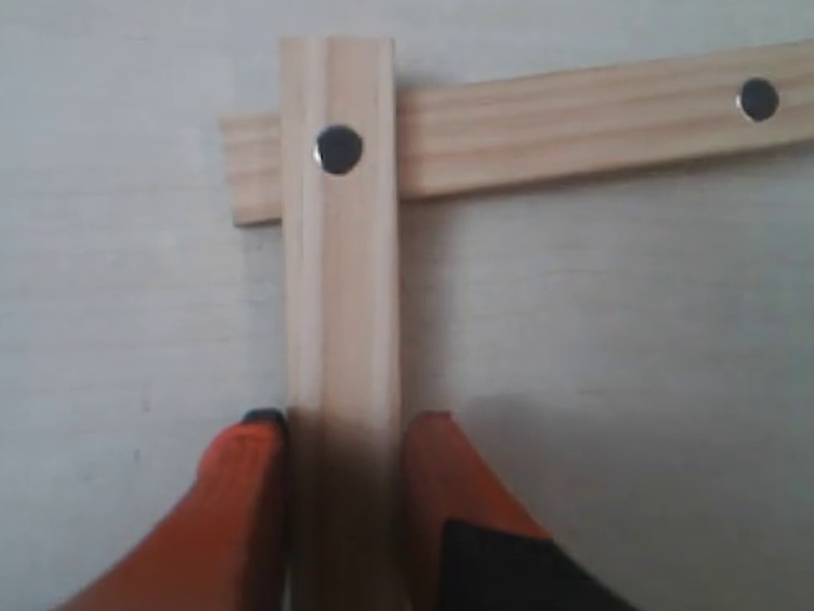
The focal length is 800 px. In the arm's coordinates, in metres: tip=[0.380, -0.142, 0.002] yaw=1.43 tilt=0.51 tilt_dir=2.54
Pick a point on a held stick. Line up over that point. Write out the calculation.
Held stick: at (341, 374)
Spot straight below the gripper: (340, 462)
Gap right in the picture ~ -0.004 m
Gap up in the picture ~ 0.015 m
Picture right, in the arm's axes = (cos(yaw), sin(yaw)) = (cos(1.43), sin(1.43)) = (0.140, 0.990)
Picture up, in the arm's axes = (-sin(yaw), cos(yaw)) = (-0.990, 0.140)
Move = gap right * picture right + gap up * picture up = -0.004 * (0.140, 0.990) + 0.015 * (-0.990, 0.140) = (-0.015, -0.002) m
Target = tip + move = (0.380, -0.142) + (-0.015, -0.002) = (0.365, -0.144) m
Distance to move = sqrt((-0.015)**2 + (-0.002)**2) = 0.015 m
Lined up already (within 0.02 m)? 0.015 < 0.02, so yes
